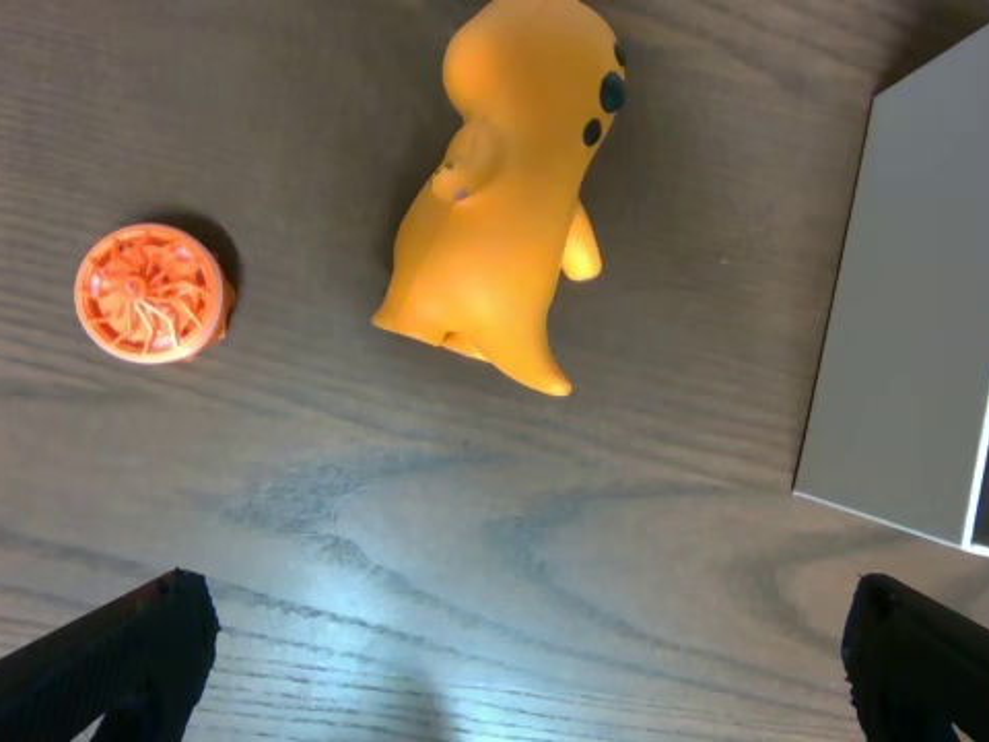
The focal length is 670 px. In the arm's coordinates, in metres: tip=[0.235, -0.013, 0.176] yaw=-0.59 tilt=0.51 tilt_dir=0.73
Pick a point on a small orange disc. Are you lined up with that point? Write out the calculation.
Small orange disc: at (155, 295)
Going straight down, the gripper lands at: (459, 466)
Error right in the image ≈ -0.112 m
Error up in the image ≈ 0.066 m
Image right, in the arm's axes = (cos(yaw), sin(yaw)) = (cos(-0.59), sin(-0.59)) = (0.831, -0.556)
Image up, in the arm's axes = (-sin(yaw), cos(yaw)) = (0.556, 0.831)
Move = error right * image right + error up * image up = -0.112 * (0.831, -0.556) + 0.066 * (0.556, 0.831) = (-0.056, 0.117) m
New position = tip + move = (0.235, -0.013) + (-0.056, 0.117) = (0.179, 0.104) m
Distance to move = sqrt((-0.056)^2 + 0.117^2) = 0.130 m
Lined up (within 0.02 m)? 0.130 >= 0.02, so no
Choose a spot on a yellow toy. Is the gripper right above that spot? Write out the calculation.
Yellow toy: at (495, 233)
Going straight down, the gripper lands at: (459, 466)
Error right in the image ≈ 0.008 m
Error up in the image ≈ 0.083 m
Image right, in the arm's axes = (cos(yaw), sin(yaw)) = (cos(-0.59), sin(-0.59)) = (0.831, -0.556)
Image up, in the arm's axes = (-sin(yaw), cos(yaw)) = (0.556, 0.831)
Move = error right * image right + error up * image up = 0.008 * (0.831, -0.556) + 0.083 * (0.556, 0.831) = (0.053, 0.065) m
New position = tip + move = (0.235, -0.013) + (0.053, 0.065) = (0.288, 0.052) m
Distance to move = sqrt(0.053^2 + 0.065^2) = 0.084 m
Lined up (within 0.02 m)? 0.084 >= 0.02, so no
